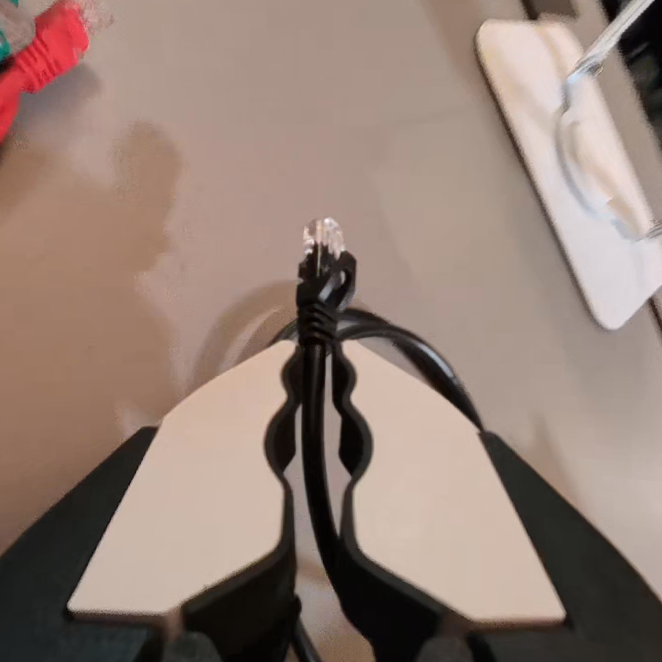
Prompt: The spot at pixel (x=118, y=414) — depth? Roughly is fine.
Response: 0.15 m

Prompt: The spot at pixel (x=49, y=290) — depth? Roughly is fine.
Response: 0.15 m

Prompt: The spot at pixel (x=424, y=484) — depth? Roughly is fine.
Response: 0.08 m

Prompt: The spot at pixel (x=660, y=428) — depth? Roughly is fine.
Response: 0.37 m

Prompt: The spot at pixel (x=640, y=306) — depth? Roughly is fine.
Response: 0.41 m

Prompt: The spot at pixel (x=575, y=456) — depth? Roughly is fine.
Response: 0.29 m

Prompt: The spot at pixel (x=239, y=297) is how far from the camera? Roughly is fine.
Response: 0.19 m

